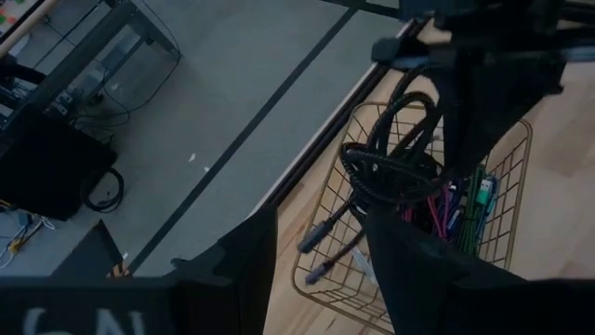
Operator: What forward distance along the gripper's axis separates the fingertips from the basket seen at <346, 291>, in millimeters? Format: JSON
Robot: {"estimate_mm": 274}
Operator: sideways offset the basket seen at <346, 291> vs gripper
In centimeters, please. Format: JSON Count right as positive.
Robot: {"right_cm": 6.1}
